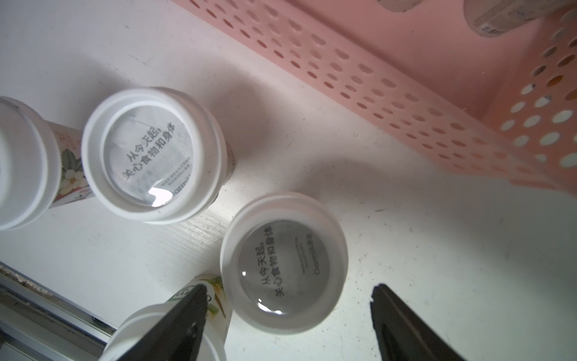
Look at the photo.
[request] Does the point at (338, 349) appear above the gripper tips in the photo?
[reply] No.
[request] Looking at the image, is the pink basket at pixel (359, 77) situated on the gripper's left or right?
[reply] That's right.
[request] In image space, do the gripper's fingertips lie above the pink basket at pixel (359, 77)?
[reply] No.
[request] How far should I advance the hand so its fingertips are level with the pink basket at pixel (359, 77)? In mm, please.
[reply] It's 69 mm.
